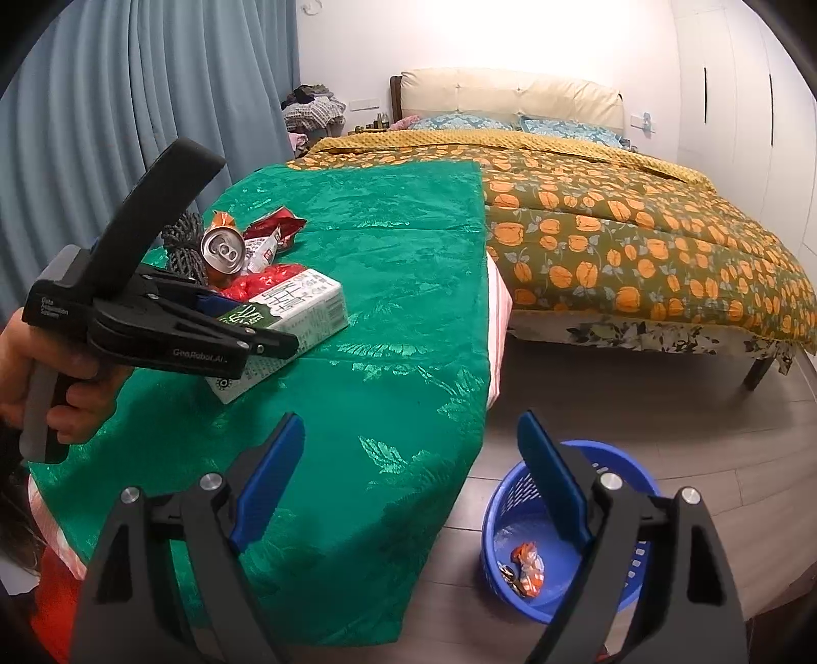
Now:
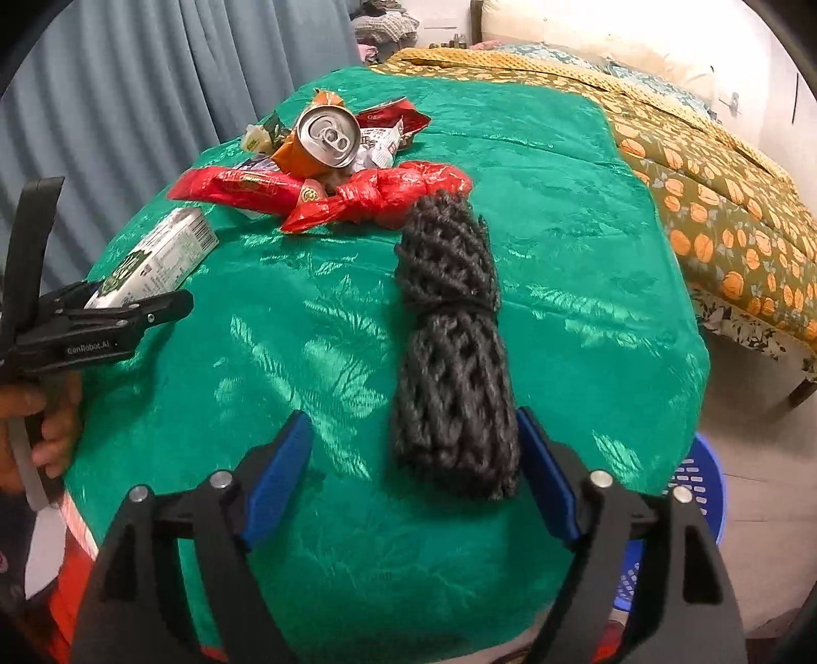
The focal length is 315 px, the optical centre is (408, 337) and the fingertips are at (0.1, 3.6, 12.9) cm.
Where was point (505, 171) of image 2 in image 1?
[358, 256]
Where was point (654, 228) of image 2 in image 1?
[477, 274]
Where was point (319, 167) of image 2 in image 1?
[218, 274]
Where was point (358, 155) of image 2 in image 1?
[244, 262]
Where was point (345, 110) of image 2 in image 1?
[235, 227]
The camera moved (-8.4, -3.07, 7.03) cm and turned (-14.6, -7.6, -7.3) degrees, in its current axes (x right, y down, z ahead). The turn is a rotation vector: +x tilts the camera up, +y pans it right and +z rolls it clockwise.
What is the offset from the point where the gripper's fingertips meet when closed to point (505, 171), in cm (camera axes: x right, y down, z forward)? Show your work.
In image 1: (358, 256)
Lens distortion: too large to triangulate
Estimated depth ~ 24.5 cm
Right of the camera ~ 8.7 cm
Down from the camera ~ -15.0 cm
From the fingertips = (right, down, depth) - fingertips = (8.7, -15.0, 24.5) - (0.1, 3.6, 12.9) = (8.6, -18.6, 11.6) cm
Between the fingers? no
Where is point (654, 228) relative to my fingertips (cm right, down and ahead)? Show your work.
In image 1: (477, 274)
Lens distortion: too large to triangulate
Estimated depth ~ 18.3 cm
Right of the camera ~ 19.7 cm
Down from the camera ~ -8.8 cm
From the fingertips = (right, down, depth) - fingertips = (19.7, -8.8, 18.3) - (0.1, 3.6, 12.9) = (19.6, -12.4, 5.4) cm
Between the fingers? no
